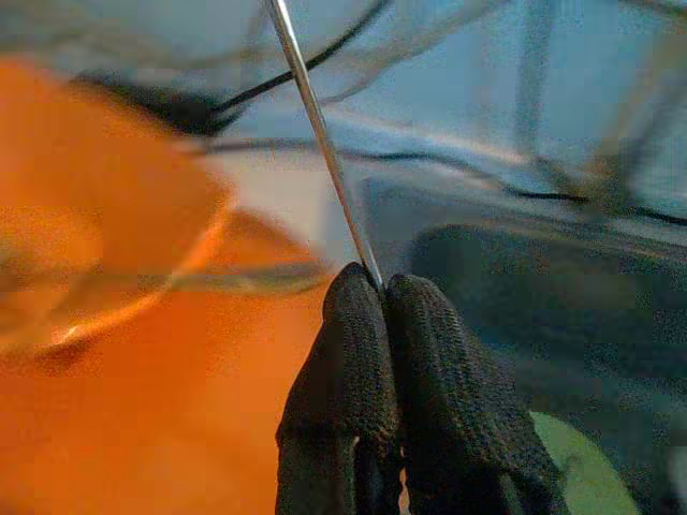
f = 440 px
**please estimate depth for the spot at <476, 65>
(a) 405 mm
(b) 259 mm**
a

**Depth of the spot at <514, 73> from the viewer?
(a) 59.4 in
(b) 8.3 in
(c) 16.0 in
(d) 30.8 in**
c

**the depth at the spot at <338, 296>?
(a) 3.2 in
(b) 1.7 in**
a

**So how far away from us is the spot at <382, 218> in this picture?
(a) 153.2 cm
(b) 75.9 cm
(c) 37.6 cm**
c

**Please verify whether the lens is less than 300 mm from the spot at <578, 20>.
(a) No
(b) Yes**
a

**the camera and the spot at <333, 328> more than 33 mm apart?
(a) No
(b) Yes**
b

